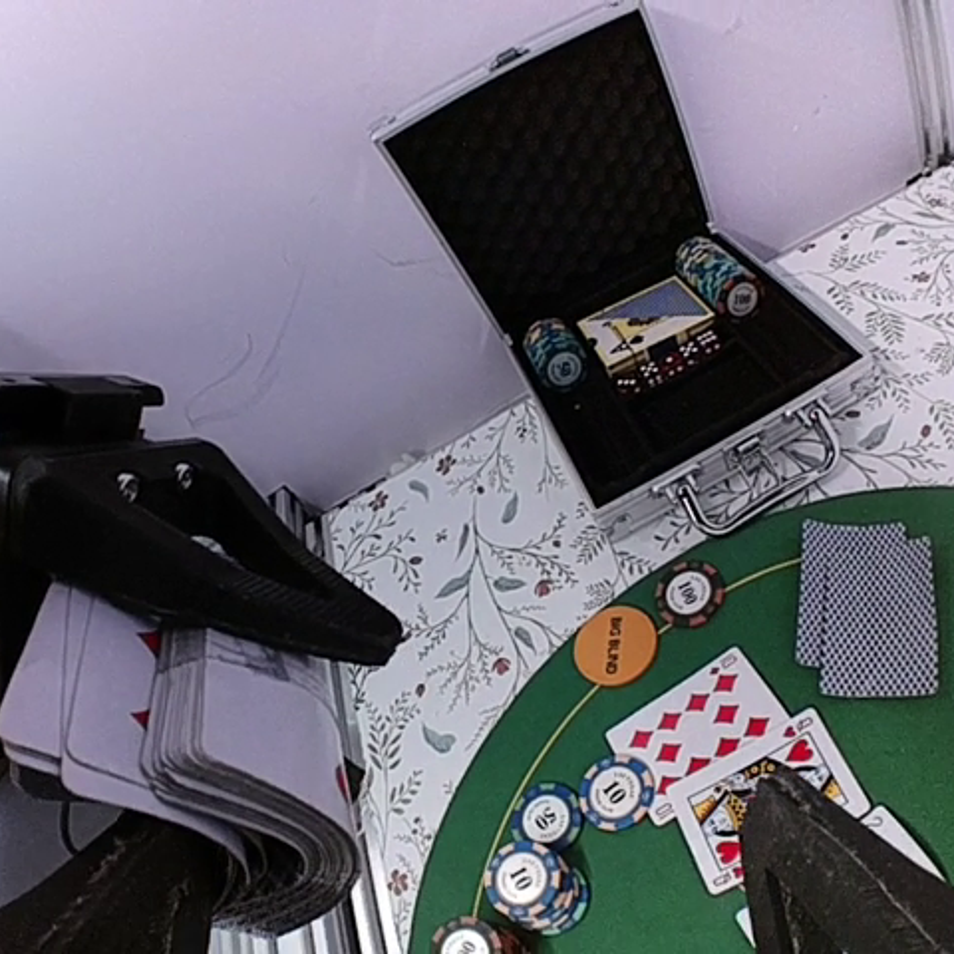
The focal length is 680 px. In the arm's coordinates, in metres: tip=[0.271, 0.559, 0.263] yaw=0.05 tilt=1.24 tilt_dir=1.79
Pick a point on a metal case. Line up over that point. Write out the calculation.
Metal case: pixel (549, 167)
Where the gripper would land: (715, 915)
Offset right in the picture ≈ 0.023 m (measured in the arm's xy plane; from this camera angle, the point appears left of the landing spot)
Offset up in the picture ≈ 0.438 m
Picture right, in the arm's axes = (cos(yaw), sin(yaw)) = (cos(0.05), sin(0.05)) = (0.999, 0.050)
Picture up, in the arm's axes = (-sin(yaw), cos(yaw)) = (-0.050, 0.999)
Move = offset right * picture right + offset up * picture up = 0.023 * (0.999, 0.050) + 0.438 * (-0.050, 0.999) = (0.001, 0.439) m
Target = tip + move = (0.271, 0.559) + (0.001, 0.439) = (0.272, 0.998) m
Distance to move = sqrt(0.001^2 + 0.439^2) = 0.439 m
Lined up to begin with (within 0.02 m)? 0.439 >= 0.02, so no
